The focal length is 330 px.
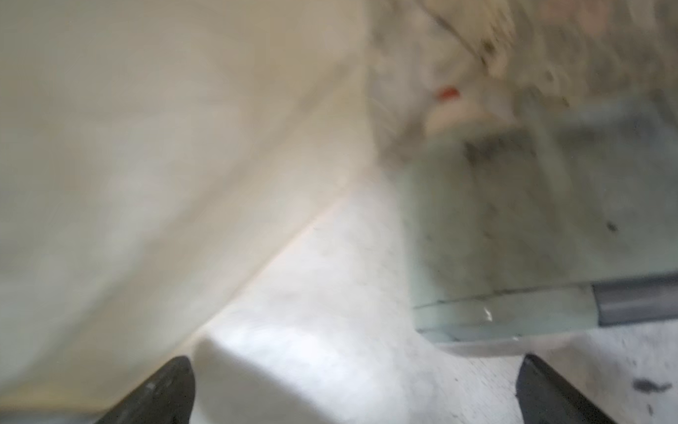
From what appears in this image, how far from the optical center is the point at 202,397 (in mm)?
152

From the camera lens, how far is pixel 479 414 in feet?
0.457

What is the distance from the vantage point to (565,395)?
7.7cm

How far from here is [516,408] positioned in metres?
0.140

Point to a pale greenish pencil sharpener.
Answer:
(583, 225)

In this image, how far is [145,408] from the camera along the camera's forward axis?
82 mm

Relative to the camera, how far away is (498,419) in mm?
138

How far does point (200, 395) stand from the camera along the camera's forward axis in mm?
153

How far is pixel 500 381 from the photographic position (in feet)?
0.477
